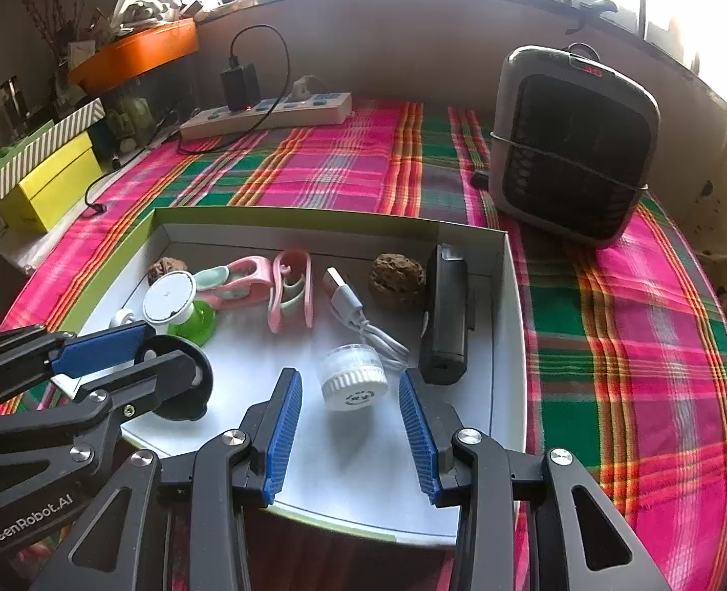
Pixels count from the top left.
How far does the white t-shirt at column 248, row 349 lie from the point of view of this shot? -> not visible
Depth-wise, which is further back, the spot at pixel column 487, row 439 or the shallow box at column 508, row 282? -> the shallow box at column 508, row 282
